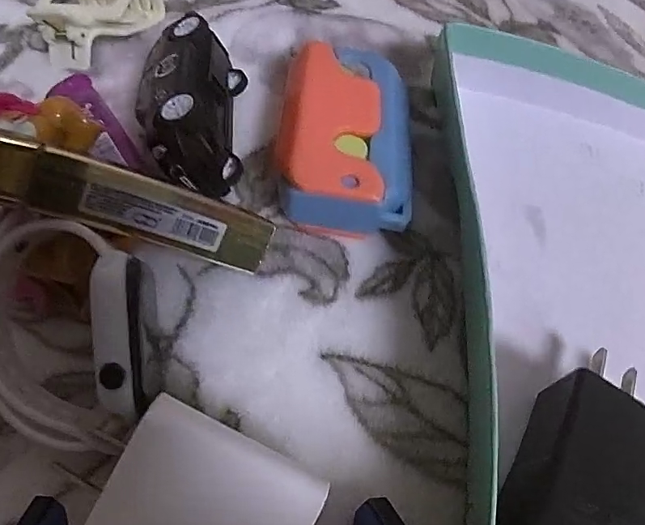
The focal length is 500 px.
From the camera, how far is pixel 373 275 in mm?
147

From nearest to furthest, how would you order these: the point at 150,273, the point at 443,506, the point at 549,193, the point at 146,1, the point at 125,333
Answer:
the point at 125,333, the point at 443,506, the point at 150,273, the point at 549,193, the point at 146,1

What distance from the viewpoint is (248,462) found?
0.303 ft

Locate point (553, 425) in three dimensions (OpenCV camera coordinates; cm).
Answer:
(5.8, 3.5, 10.8)

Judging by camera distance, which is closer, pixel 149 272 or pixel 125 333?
pixel 125 333

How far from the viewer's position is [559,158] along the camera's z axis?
17.7 centimetres

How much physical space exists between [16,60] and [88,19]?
0.051 m

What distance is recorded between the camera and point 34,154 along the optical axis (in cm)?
9.5

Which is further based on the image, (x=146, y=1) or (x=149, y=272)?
(x=146, y=1)

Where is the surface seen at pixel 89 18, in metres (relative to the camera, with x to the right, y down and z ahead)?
(-0.087, -0.107, 0.173)

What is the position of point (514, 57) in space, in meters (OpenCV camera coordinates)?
(0.077, -0.081, 0.173)

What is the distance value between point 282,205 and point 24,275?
7.7cm

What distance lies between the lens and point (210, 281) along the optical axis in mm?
141

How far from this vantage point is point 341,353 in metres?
0.134

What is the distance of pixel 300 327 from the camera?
0.449ft

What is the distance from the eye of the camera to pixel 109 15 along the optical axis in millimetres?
174

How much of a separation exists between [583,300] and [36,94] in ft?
0.724

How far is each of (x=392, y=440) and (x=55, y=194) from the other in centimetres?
10.3

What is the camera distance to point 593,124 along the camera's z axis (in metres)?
0.191

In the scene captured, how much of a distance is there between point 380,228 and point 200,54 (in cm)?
8.0

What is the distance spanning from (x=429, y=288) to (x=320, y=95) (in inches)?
2.68

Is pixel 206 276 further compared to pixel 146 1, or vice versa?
pixel 146 1

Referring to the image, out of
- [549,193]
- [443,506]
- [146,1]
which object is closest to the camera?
[443,506]
